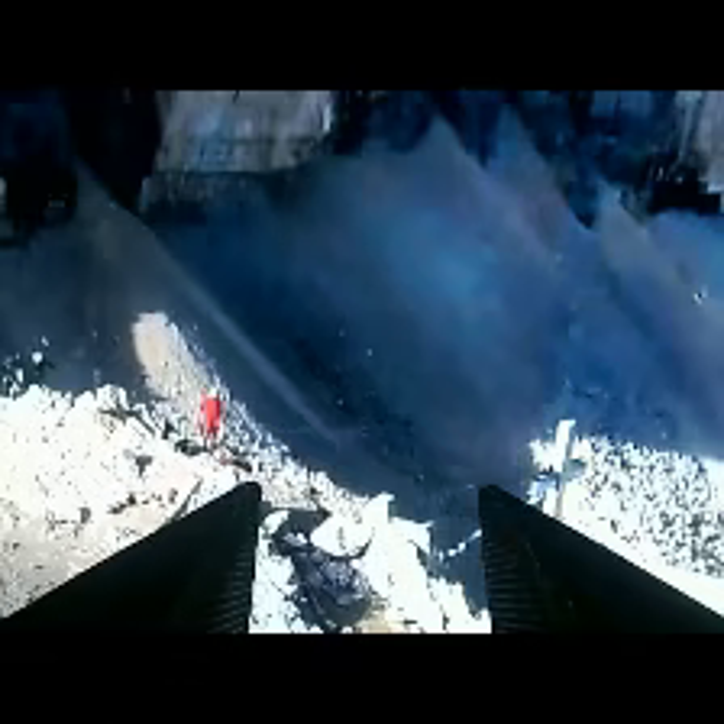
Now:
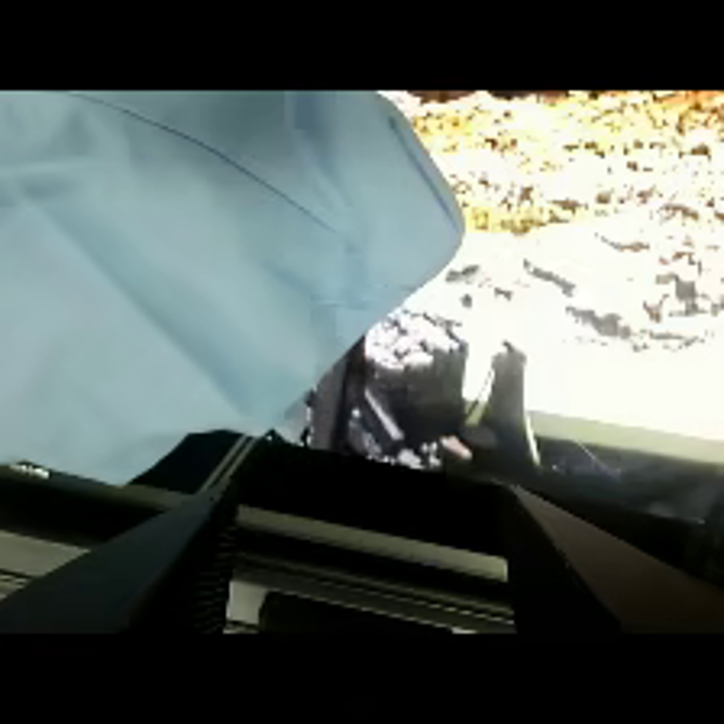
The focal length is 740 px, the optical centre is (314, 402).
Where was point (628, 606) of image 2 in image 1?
on the gripper
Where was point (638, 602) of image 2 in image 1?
on the gripper
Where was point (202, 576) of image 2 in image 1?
on the gripper
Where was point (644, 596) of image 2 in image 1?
on the gripper
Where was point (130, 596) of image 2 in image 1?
on the gripper
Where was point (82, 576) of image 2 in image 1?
on the gripper
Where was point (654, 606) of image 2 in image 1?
on the gripper
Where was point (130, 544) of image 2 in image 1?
on the gripper
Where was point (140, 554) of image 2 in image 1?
on the gripper
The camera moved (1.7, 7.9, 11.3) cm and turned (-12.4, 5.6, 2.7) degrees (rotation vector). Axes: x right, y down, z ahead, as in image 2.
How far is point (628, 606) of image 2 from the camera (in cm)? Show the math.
Match in image 1: it moves with the camera, so can't triangulate
Estimated depth ≈ 12.0 cm
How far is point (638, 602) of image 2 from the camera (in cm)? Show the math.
Match in image 1: it moves with the camera, so can't triangulate
Estimated depth ≈ 11.7 cm
